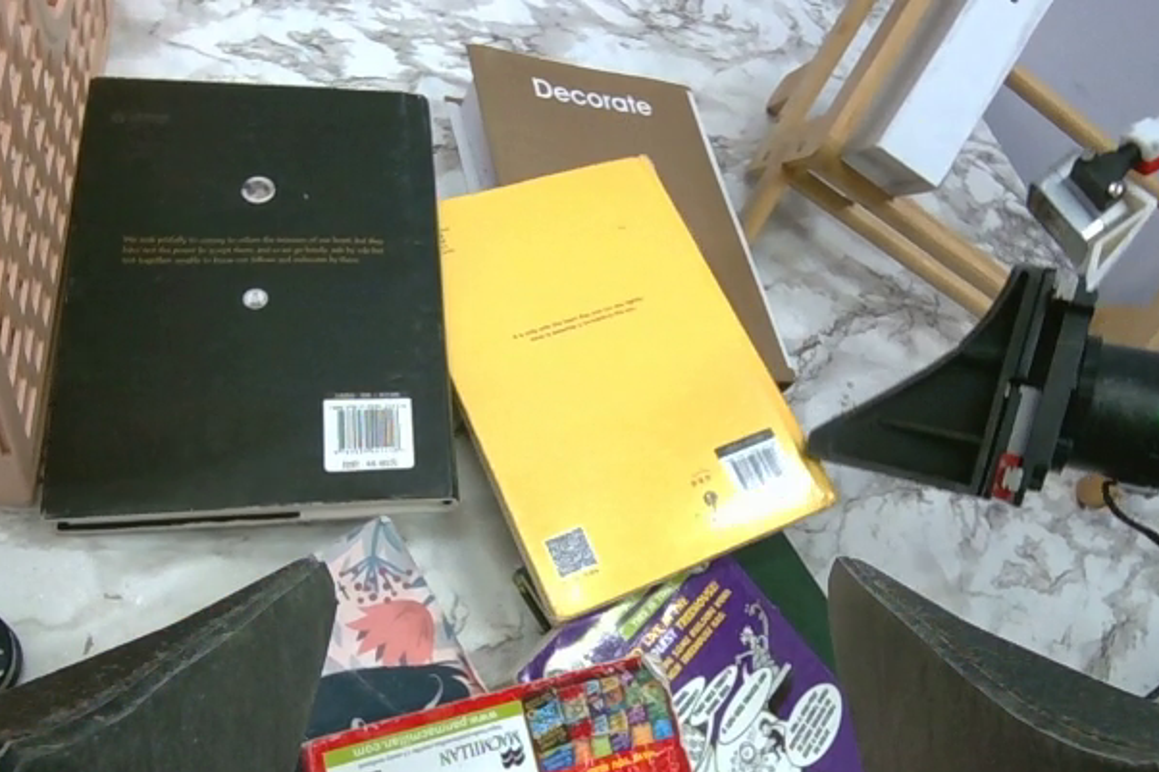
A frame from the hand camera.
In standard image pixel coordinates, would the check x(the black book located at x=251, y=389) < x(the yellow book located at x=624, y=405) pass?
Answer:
Yes
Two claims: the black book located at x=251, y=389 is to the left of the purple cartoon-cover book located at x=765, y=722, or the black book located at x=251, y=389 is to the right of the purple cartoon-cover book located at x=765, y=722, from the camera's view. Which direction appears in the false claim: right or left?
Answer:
Right
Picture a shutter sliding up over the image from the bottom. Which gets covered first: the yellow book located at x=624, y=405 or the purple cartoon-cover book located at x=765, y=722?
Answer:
The purple cartoon-cover book
